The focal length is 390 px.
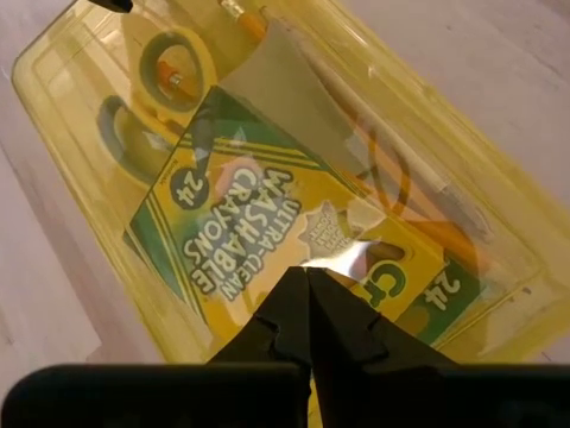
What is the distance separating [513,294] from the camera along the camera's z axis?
14.6cm

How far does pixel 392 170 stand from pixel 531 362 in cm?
8.7

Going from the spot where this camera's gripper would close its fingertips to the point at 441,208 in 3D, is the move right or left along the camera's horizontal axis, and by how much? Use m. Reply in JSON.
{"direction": "right", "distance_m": 0.055}

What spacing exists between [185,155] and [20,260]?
128mm

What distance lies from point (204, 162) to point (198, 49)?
80 millimetres

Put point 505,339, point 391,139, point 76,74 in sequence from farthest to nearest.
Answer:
point 76,74 → point 391,139 → point 505,339

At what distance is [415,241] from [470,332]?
0.144 ft

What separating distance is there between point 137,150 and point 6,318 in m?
0.115

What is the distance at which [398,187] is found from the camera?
0.158 metres

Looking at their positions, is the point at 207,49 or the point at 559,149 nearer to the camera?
the point at 559,149

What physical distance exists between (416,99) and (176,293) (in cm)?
13.0

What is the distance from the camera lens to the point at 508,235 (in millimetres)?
151

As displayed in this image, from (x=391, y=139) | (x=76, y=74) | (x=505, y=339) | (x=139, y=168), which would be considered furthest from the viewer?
(x=76, y=74)

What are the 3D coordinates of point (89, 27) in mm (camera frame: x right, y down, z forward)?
(-111, -106, 216)

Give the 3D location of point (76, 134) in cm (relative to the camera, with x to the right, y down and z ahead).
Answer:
(-11.3, -4.3, 20.5)

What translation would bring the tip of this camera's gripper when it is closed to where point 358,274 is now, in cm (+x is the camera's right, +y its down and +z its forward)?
(1.8, 0.1, 2.4)

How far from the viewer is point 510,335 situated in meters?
0.144

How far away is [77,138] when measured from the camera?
8.04 inches

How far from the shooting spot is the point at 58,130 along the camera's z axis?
0.210m

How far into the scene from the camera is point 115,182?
0.191 metres

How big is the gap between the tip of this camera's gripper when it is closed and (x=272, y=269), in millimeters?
35

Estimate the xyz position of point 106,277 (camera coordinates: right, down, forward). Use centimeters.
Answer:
(-8.9, 3.2, 18.9)

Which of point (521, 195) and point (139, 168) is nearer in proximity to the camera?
point (521, 195)

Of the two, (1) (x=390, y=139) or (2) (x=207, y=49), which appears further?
(2) (x=207, y=49)

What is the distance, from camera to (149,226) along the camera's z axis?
0.154 metres

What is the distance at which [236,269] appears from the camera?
0.480 ft

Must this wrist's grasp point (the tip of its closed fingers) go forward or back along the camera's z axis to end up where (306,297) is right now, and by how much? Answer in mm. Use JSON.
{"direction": "back", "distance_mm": 24}
